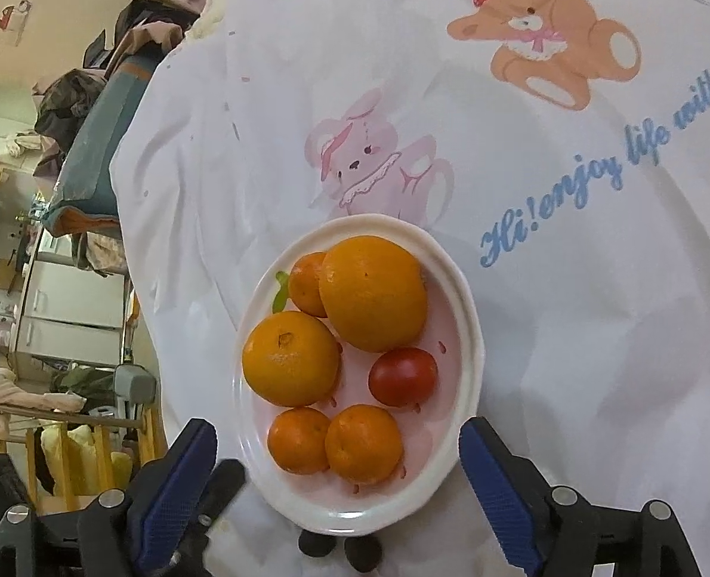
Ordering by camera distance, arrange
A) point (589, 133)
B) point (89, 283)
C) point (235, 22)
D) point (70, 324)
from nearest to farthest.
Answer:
point (589, 133), point (235, 22), point (70, 324), point (89, 283)

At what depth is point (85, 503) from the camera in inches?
44.37

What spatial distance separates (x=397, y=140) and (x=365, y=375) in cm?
15.7

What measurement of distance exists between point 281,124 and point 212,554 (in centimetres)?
40.9

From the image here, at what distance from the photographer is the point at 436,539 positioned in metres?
0.157

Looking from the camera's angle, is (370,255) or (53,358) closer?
(370,255)

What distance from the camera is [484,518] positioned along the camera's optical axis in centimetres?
14.5

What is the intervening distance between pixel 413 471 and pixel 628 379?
116mm

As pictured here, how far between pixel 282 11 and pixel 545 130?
441 millimetres

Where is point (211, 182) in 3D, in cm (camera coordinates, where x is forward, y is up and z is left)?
(39.7, 12.8, 16.6)

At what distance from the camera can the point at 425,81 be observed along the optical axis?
0.744 feet

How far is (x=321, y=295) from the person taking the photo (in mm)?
196

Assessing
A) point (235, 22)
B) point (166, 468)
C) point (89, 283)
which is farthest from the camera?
point (89, 283)

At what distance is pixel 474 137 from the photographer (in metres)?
0.194

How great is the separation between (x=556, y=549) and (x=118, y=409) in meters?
2.428

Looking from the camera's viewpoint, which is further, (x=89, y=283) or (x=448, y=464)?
(x=89, y=283)

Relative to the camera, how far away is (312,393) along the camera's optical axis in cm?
21.3

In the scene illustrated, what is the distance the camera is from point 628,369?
0.114 meters

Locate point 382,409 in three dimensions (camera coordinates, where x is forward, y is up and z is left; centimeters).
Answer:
(19.2, -6.5, -1.5)

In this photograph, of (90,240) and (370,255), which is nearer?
(370,255)

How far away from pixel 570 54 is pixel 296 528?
0.361m

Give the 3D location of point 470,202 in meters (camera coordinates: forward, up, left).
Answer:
(0.191, 0.048, -0.063)

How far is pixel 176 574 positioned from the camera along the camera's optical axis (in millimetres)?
98
